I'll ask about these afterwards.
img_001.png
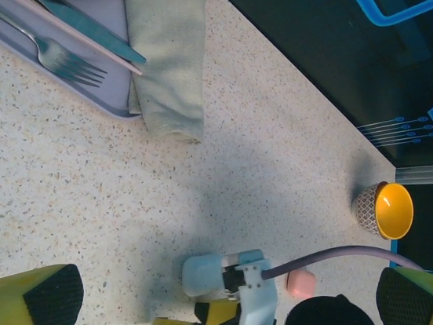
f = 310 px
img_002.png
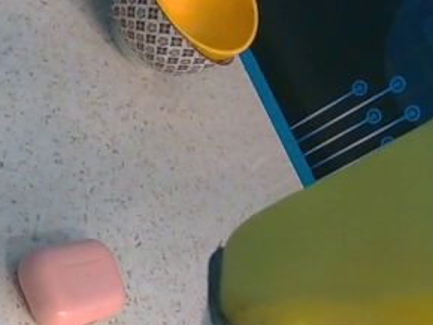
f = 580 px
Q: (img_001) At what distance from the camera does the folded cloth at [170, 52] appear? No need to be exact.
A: 34 centimetres
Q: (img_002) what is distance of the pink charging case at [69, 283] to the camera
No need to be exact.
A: 28 centimetres
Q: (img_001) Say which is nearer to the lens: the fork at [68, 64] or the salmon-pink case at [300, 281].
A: the fork
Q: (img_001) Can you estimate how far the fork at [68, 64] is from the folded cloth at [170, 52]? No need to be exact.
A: 11 centimetres
